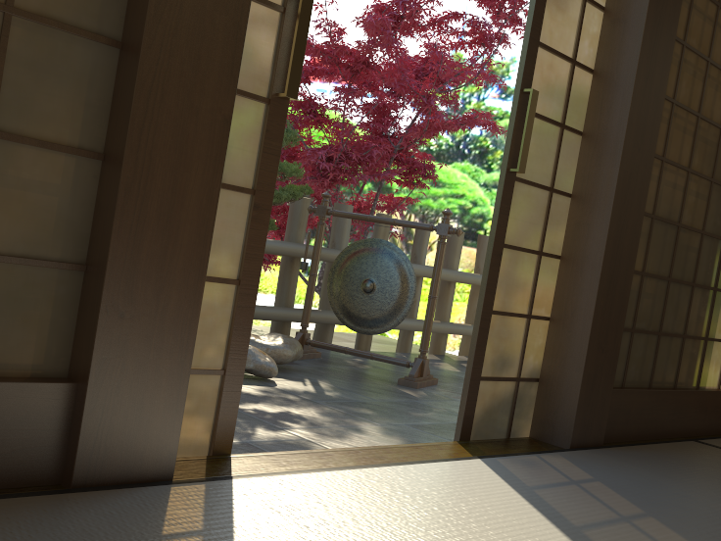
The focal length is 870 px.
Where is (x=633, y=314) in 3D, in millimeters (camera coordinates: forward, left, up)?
(3732, -1177, -188)

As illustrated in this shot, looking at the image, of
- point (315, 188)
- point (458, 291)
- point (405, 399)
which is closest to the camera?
point (405, 399)

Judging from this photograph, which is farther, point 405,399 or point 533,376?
point 405,399

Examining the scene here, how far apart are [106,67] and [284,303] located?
403 centimetres

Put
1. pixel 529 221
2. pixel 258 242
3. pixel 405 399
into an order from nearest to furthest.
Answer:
pixel 258 242 → pixel 529 221 → pixel 405 399

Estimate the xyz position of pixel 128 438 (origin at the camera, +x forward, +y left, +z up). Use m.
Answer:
(1.98, 0.53, -0.38)

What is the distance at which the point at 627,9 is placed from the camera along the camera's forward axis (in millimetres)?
3359

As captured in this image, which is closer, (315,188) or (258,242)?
(258,242)

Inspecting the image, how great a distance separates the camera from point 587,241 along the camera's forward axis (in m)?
3.37

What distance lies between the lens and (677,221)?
3901 mm

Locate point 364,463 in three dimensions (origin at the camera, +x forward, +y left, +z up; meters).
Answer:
(2.59, -0.01, -0.57)

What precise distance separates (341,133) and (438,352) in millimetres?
1934

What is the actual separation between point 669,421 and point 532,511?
1.95m

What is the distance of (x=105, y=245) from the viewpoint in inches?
74.6

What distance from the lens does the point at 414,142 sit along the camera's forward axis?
7.19m

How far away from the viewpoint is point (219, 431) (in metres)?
2.39

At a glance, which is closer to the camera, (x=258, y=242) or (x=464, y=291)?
(x=258, y=242)

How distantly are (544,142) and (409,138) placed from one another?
3958mm

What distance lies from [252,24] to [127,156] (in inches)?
24.5

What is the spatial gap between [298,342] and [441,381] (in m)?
1.06

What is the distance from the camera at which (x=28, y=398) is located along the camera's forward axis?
6.06 ft

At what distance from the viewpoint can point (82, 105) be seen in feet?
6.22

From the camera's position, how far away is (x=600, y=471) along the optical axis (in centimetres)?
297
